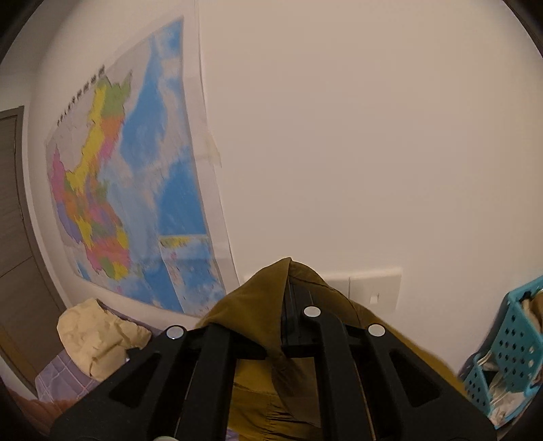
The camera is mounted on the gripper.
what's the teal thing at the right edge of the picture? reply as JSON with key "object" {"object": "plastic basket with holes in its sides"}
From this vantage point, how far off is the coloured map at column 136, row 189? A rough figure will do. Approximately 321mm.
Has the spot at column 407, row 134 got more than 420mm of space between it and the camera? (yes/no) No.
Quick one: depth of the pale wall at column 373, row 135? A rough figure will do. Approximately 211mm.
Next, the distance between the olive-brown garment at column 260, row 305 and the spot at column 97, row 255. A rough figure will do. Approximately 611mm.
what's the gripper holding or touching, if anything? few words an olive-brown piece of cloth
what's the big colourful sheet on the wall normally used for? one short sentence It's a map, used for looking up where places are.
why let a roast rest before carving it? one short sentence Resting lets the juices settle back into the meat so fewer run out when it's cut.
